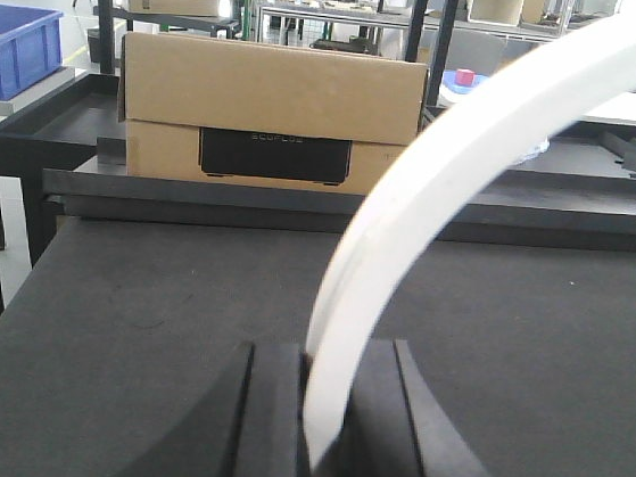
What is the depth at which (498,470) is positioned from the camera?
56.7cm

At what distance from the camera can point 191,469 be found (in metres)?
0.072

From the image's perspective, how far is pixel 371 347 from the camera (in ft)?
0.340

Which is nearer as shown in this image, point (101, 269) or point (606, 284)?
point (101, 269)

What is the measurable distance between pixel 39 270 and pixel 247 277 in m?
0.276

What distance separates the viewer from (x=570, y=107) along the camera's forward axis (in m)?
0.081

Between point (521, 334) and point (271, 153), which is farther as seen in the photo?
point (271, 153)

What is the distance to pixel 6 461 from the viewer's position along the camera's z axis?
0.510 metres

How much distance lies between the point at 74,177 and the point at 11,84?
2.202 ft

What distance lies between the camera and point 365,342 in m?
0.093

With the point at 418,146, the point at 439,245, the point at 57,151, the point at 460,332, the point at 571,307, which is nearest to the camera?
the point at 418,146

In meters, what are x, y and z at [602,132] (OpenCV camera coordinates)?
(0.926, -0.346, 1.860)

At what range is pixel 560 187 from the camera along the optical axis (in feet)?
4.102

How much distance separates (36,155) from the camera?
120.1 centimetres

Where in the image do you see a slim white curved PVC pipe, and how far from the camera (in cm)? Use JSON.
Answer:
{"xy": [451, 163], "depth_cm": 8.3}

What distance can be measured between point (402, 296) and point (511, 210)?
0.285m

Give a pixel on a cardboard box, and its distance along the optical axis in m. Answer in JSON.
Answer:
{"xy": [267, 113], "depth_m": 0.865}

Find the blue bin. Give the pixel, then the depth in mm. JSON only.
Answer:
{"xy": [8, 44], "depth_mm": 1312}

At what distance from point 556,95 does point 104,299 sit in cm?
71.7

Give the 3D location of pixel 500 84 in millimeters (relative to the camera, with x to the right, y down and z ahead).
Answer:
(27, -23, 84)
